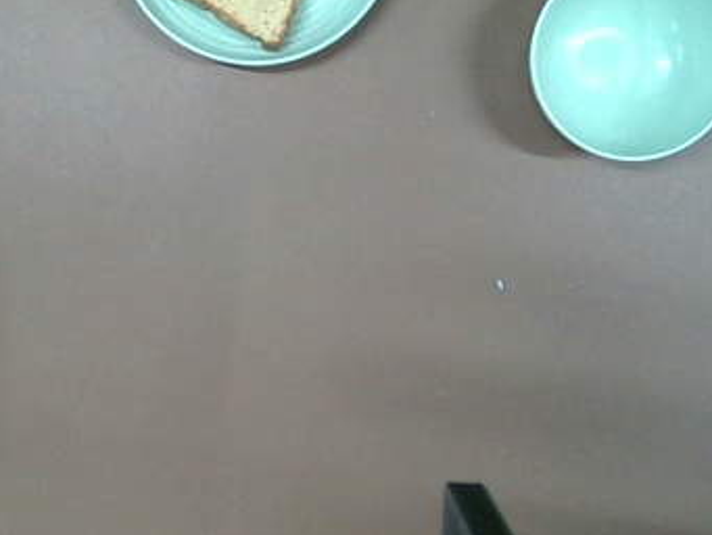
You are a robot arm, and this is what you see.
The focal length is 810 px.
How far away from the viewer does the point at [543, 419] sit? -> 0.621 m.
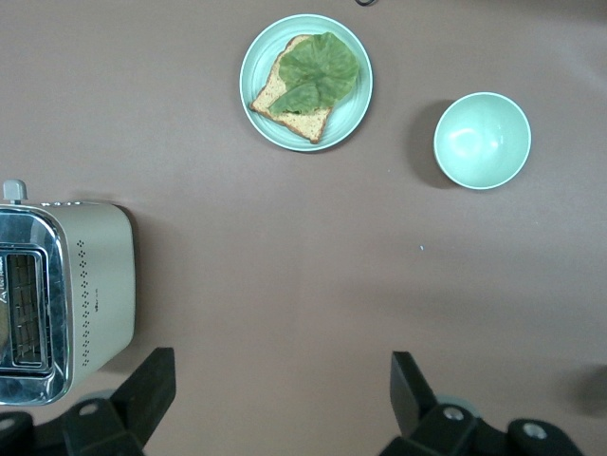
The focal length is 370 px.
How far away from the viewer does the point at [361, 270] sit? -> 0.594 m.
